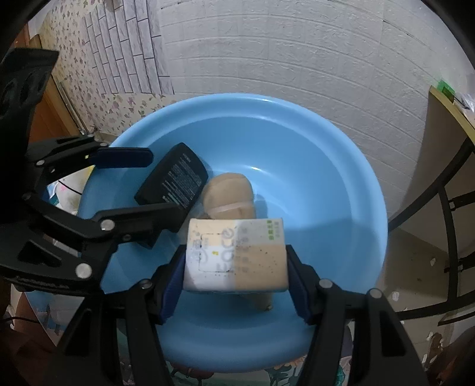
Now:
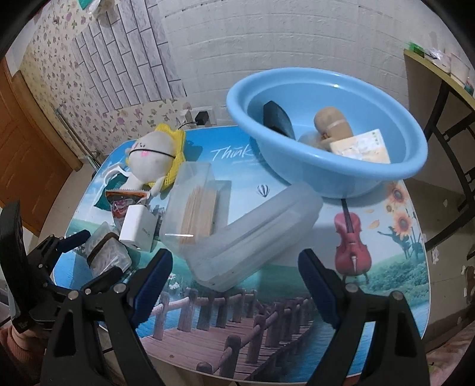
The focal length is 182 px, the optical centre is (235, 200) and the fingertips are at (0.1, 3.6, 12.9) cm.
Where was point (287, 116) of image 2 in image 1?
[200, 165]
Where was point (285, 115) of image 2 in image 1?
[194, 165]
